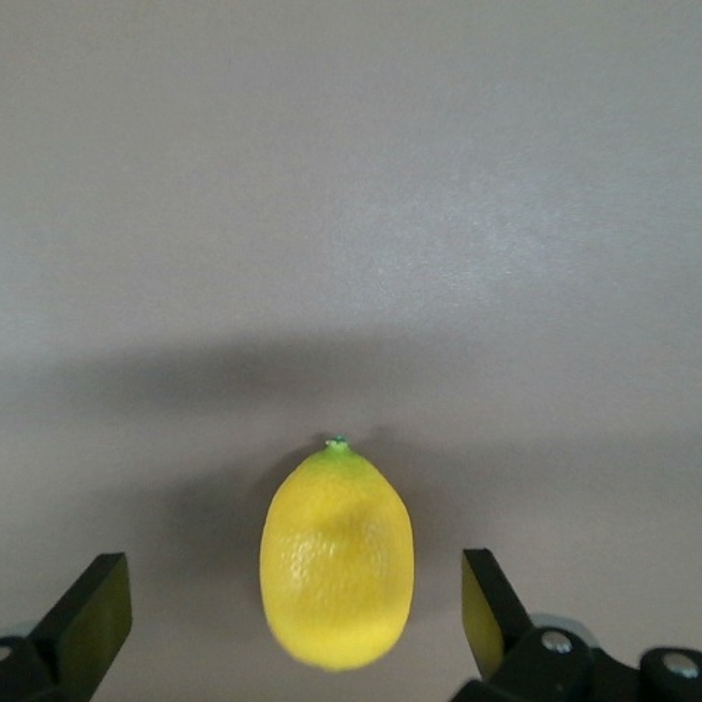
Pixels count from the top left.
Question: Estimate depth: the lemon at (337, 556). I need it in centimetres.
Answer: 20.0 centimetres.

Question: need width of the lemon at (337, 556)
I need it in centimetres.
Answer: 5.9 centimetres.

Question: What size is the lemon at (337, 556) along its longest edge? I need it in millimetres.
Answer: 88 millimetres.

